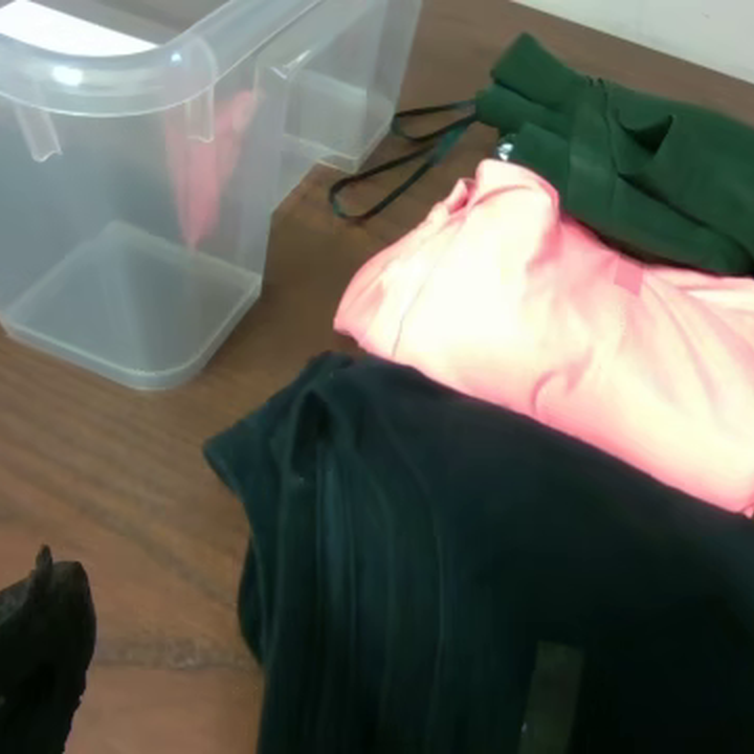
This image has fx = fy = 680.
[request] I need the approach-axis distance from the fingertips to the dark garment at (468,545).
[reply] Roughly 74 mm
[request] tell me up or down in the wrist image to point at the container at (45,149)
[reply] Up
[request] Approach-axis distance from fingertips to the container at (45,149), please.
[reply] Roughly 111 mm
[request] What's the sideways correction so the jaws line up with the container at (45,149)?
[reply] Left 100 mm
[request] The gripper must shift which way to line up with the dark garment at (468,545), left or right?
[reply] Right
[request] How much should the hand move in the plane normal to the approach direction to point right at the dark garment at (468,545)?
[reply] Right 10 mm, down 45 mm
